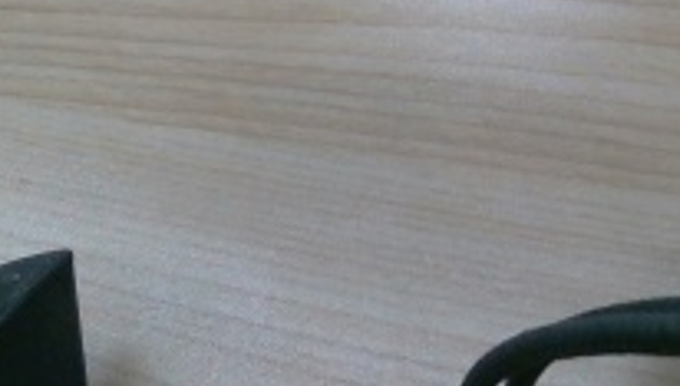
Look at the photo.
- For this image, is pixel [236, 193] less than 90mm away from the camera? True or false?
- False.
- Would you say pixel [440, 229] or pixel [216, 37] is farther from the camera?
- Of pixel [440, 229] and pixel [216, 37], the more distant from the viewpoint is pixel [216, 37].
- Distance from pixel [216, 37] to pixel [123, 229] in mm?
- The actual distance between pixel [123, 229] and pixel [216, 37] is close to 50mm.
- which one closer to camera, pixel [113, 61] or pixel [308, 242]?
- Of pixel [113, 61] and pixel [308, 242], the camera is closer to pixel [308, 242].
